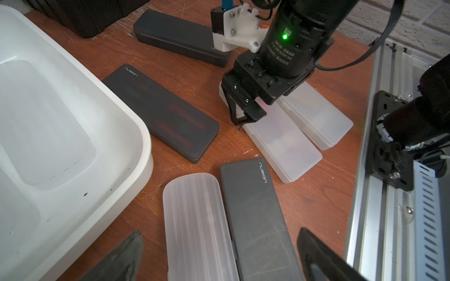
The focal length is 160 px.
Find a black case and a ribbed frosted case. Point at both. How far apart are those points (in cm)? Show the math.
Black case: at (257, 219), depth ≈ 19.6 cm
Ribbed frosted case: at (194, 226), depth ≈ 19.5 cm
Difference across the image ≈ 7.9 cm
Depth difference = 19.6 − 19.5 = 0.1 cm
Total distance = √(difference across the image² + depth difference²) = √(7.9² + 0.1²) = 7.9 cm
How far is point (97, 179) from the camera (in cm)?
21.3
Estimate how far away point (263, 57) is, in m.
0.180
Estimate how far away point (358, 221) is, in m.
0.235
